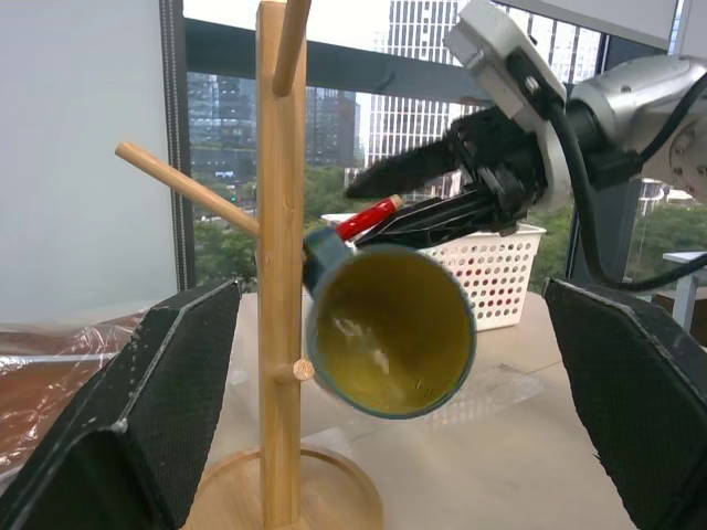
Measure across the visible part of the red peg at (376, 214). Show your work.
Real span ≈ 3.6 cm
Opposite edges: (338, 235), (401, 201)
Span in pixels = √((401 − 338)² + (235 − 201)²) = 72 px
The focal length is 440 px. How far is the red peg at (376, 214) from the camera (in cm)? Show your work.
Depth = focal length × real span / span in pixels = 440 × 3.6 / 72 = 22.0 cm
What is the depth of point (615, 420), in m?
0.07
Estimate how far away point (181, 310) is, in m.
0.07
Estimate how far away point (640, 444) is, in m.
0.07
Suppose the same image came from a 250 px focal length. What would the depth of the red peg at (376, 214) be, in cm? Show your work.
Depth = focal length × real span / span in pixels = 250 × 3.6 / 72 = 12.5 cm
